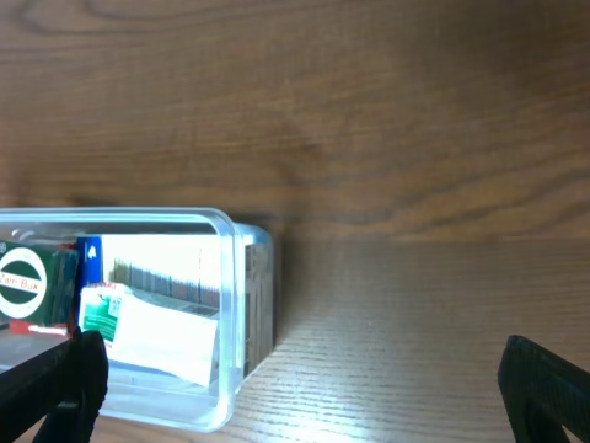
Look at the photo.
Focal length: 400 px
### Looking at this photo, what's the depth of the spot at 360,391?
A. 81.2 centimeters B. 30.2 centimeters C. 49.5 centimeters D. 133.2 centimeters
B

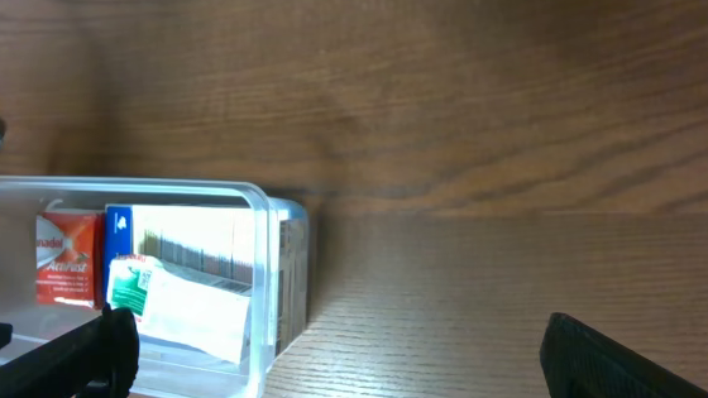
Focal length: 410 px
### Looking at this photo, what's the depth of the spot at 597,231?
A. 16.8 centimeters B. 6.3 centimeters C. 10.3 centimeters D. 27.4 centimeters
D

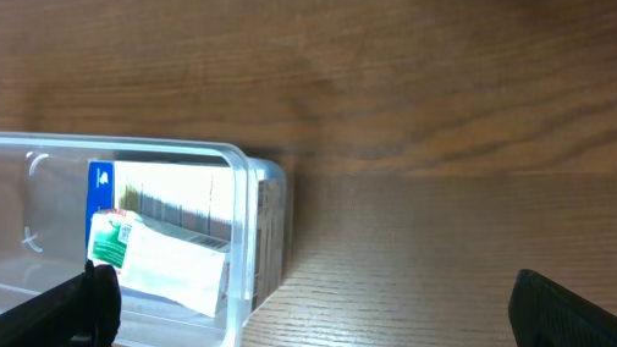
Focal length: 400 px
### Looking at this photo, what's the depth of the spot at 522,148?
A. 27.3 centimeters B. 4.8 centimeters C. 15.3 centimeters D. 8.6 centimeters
A

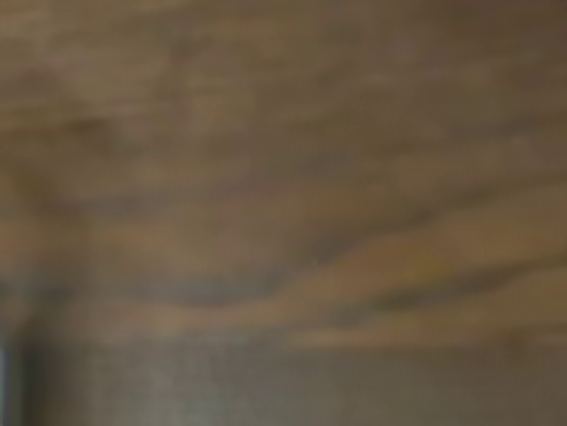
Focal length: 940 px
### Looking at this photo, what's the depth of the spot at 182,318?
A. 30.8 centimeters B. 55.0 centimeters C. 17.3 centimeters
A

